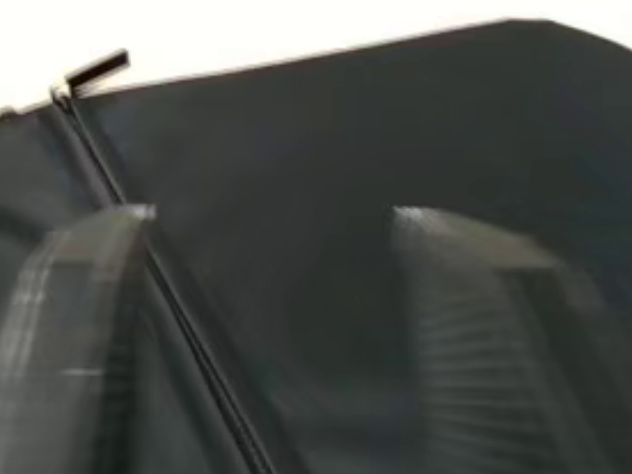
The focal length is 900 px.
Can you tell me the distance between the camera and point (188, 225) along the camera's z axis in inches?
11.76

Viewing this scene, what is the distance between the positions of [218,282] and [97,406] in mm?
217

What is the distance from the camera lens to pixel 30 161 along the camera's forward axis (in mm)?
323

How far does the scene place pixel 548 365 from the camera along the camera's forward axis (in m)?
0.071

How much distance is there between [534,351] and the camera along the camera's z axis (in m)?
0.072

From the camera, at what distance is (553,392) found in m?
0.069

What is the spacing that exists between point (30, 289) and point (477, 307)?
1.51 inches

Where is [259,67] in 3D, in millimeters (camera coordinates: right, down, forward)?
(-24, -71, 372)

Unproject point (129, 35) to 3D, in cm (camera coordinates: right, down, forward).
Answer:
(-8.5, -9.1, 39.5)

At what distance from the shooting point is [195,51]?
1.256 ft

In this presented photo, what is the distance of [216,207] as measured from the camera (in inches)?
12.03

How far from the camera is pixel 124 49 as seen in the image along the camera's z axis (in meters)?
0.385

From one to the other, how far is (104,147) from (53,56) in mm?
79

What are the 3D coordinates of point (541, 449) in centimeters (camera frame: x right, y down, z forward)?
(1.6, 1.5, 6.8)

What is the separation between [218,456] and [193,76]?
18.3cm

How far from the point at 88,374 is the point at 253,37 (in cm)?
34.2

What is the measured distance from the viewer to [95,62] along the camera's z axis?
0.374 m
